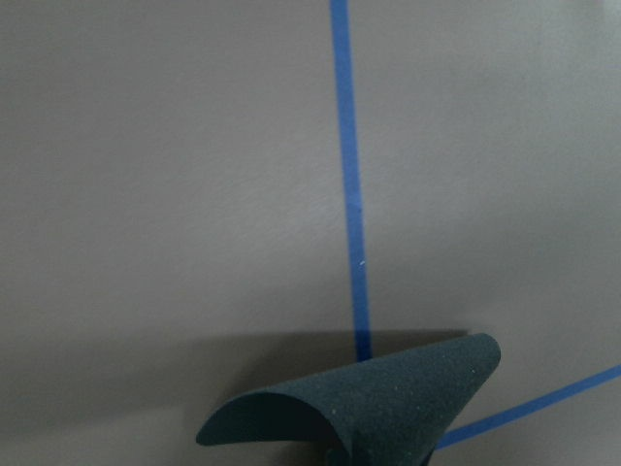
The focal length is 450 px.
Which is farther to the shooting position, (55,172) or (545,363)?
(545,363)

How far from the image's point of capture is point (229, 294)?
21.8 centimetres

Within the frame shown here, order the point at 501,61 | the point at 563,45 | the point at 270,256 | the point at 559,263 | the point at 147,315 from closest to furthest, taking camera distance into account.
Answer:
the point at 147,315 < the point at 270,256 < the point at 501,61 < the point at 563,45 < the point at 559,263

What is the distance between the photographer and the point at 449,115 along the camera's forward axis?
0.262 m

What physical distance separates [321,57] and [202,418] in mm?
188

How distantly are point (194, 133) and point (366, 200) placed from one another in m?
0.097

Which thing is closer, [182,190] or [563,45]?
[182,190]

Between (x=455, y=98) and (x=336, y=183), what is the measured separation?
0.093 m

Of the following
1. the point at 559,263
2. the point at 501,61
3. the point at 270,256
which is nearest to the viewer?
the point at 270,256

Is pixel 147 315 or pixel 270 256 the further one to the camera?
pixel 270 256

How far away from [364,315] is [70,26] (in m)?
0.195

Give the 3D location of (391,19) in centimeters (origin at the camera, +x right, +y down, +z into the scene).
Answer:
(4.3, -11.3, 23.8)

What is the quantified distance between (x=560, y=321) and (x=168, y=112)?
30.3 centimetres

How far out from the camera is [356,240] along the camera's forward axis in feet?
0.804

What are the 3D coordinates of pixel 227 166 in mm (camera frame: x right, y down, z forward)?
(-39, -31, 210)

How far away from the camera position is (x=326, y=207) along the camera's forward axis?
235 millimetres

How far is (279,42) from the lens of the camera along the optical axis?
214 mm

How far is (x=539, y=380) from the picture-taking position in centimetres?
32.5

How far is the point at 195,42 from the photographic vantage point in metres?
0.198

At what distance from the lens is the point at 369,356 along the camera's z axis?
0.841 ft

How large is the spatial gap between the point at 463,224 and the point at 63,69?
225 millimetres

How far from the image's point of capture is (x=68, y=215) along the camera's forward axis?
185 mm

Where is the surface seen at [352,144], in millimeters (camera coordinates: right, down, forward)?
(22, -46, 237)
